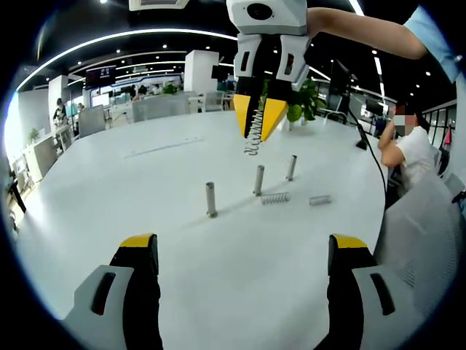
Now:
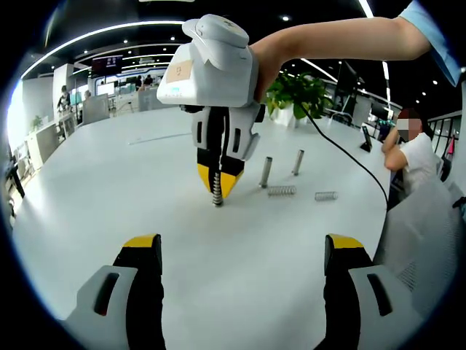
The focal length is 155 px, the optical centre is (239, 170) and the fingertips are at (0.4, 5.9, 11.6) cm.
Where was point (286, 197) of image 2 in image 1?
[280, 204]
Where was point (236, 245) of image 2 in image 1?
[232, 254]
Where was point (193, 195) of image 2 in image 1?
[190, 207]
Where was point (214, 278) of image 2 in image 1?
[214, 287]
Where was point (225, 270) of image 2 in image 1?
[223, 278]
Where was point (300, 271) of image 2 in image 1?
[298, 277]
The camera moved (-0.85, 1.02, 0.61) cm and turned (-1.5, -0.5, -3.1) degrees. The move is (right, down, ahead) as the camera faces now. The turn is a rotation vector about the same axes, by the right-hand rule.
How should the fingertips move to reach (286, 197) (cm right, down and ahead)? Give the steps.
In image 1: (280, 204)
Lens distortion: small
With the camera's turn undone = (280, 204) rotated by (1.5, 0.5, 3.1) degrees = (279, 202)
Parallax in x = 279 - 286 = -7 px, too small to triangulate
Depth ~ 26.0 cm
Right of the camera ~ 8.3 cm
Down from the camera ~ 4.7 cm
From the fingertips = (right, down, depth) - fingertips = (8.3, 4.7, 26.0) - (0.4, 5.9, 11.6) = (7.9, -1.2, 14.4) cm
If I closed now, would that point be between the fingertips? no
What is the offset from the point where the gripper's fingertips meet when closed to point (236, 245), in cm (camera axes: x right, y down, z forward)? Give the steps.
In image 1: (232, 254)
Lens distortion: too large to triangulate
Depth ~ 17.1 cm
Right of the camera ~ -0.4 cm
Down from the camera ~ 9.1 cm
From the fingertips = (right, down, depth) - fingertips = (-0.4, 9.1, 17.1) - (0.4, 5.9, 11.6) = (-0.8, 3.2, 5.5) cm
If I closed now, would that point be between the fingertips? no
